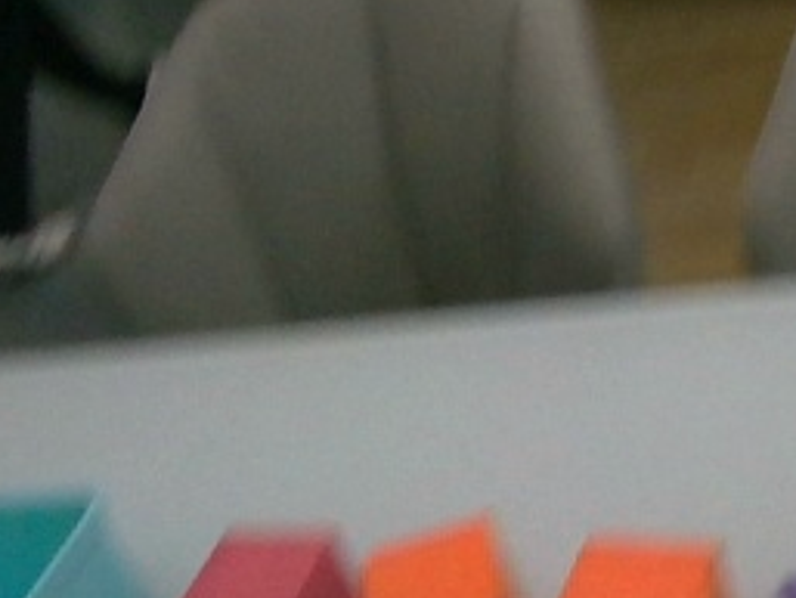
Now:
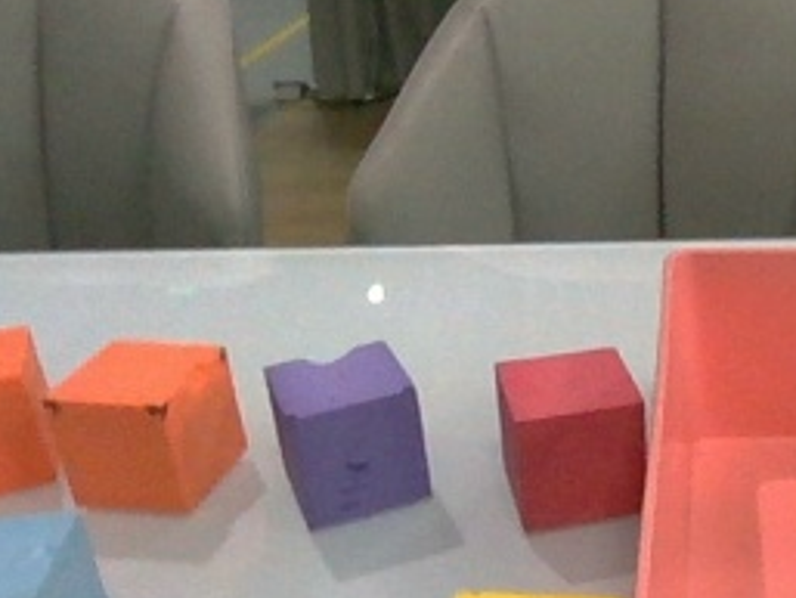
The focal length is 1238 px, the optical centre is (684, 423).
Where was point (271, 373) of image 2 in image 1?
[791, 594]
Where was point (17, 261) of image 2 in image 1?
[412, 341]
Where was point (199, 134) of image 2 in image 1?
[565, 149]
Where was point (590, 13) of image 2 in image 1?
out of view
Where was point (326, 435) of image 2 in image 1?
out of view
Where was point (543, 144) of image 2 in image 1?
out of view
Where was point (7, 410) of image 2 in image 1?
out of view
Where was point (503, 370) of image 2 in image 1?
out of view
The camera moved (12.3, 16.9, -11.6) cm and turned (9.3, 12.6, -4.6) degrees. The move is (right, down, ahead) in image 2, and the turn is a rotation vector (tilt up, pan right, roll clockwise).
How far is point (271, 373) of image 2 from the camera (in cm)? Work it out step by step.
In image 1: (791, 594)
Lens distortion: small
With the camera's turn undone = (791, 594) rotated by (-9.3, -12.6, 4.6) degrees = (493, 805)
Disparity in y = 805 − 373 = 432 px
Pixels from centre = 805 − 423 = 382 px
Depth = (focal length × move down − pixels from centre × move ahead) / disparity = (1238 × 16.9 − 382 × (-11.6)) / 432 = (20922.2 − (-4431.2)) / 432 = 25353.4 / 432 = 58.7 cm
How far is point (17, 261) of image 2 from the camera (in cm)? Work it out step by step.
In image 1: (412, 341)
Lens distortion: small
With the camera's turn undone = (412, 341) rotated by (-9.3, -12.6, 4.6) degrees = (106, 510)
Disparity in y = 510 − 261 = 249 px
Pixels from centre = 510 − 423 = 87 px
Depth = (focal length × move down − pixels from centre × move ahead) / disparity = (1238 × 16.9 − 87 × (-11.6)) / 249 = (20922.2 − (-1009.2)) / 249 = 21931.4 / 249 = 88.1 cm
